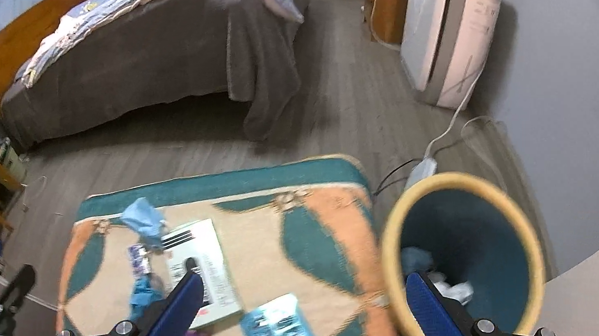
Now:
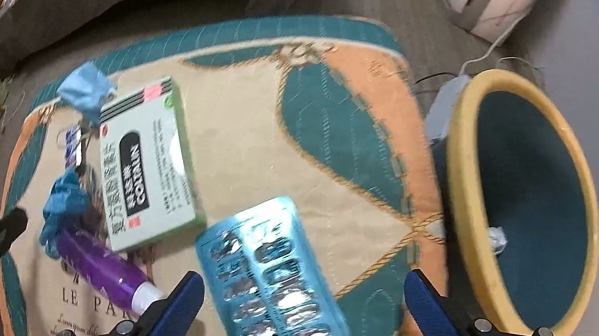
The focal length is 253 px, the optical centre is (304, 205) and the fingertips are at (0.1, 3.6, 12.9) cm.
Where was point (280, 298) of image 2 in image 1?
out of view
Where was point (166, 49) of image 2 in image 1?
[197, 193]
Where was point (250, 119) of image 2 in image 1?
[264, 248]
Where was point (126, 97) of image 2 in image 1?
[180, 232]
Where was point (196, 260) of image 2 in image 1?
[240, 331]
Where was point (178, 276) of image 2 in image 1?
out of view
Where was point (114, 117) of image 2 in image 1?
[175, 245]
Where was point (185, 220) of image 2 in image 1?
[235, 310]
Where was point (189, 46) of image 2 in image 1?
[214, 192]
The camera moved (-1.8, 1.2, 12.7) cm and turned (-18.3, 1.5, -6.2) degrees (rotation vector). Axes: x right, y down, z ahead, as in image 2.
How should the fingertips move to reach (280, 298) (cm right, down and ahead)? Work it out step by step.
In image 1: out of view, so can't triangulate
Depth ≈ 13.1 cm
Right of the camera ≈ -1.3 cm
Down from the camera ≈ 5.1 cm
From the fingertips = (right, down, depth) − fingertips = (-1.3, 5.1, 13.1) − (0.1, 3.6, 12.9) = (-1.4, 1.5, 0.2) cm
Would the fingertips close on that exact spot? maybe
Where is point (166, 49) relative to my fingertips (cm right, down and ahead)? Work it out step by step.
In image 1: (197, 193)
Lens distortion: too large to triangulate
Depth ≈ 18.0 cm
Right of the camera ≈ -13.2 cm
Down from the camera ≈ -15.0 cm
From the fingertips = (right, down, depth) − fingertips = (-13.2, -15.0, 18.0) − (0.1, 3.6, 12.9) = (-13.3, -18.6, 5.1) cm
Would the fingertips close on that exact spot? no
